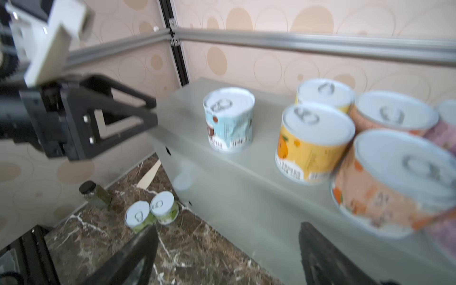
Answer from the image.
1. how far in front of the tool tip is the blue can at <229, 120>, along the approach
The blue can at <229, 120> is 135 mm ahead.
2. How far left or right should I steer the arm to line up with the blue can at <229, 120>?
5 mm to the right.
